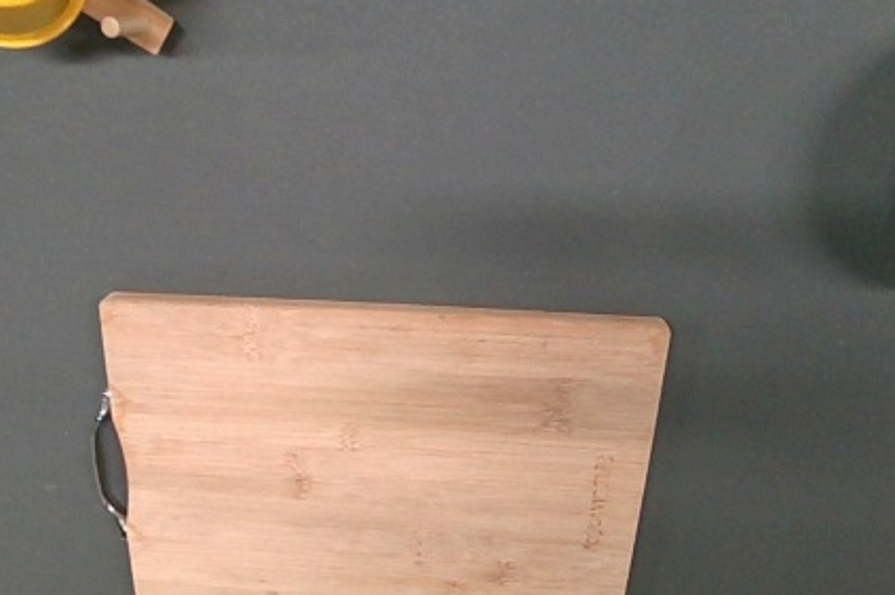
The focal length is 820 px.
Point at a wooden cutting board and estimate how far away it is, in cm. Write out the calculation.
Position in the image: (374, 471)
Opposite edges: (125, 458), (642, 486)
Size in pixels = sqrt((642 - 125)^2 + (486 - 458)^2) = 518 px
True size ≈ 32.1 cm
Distance = focal length * true size / size in pixels = 820 * 32.1 / 518 = 50.8 cm
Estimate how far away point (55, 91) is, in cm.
44.8
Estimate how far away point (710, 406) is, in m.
0.485
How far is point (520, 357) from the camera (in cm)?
46.9
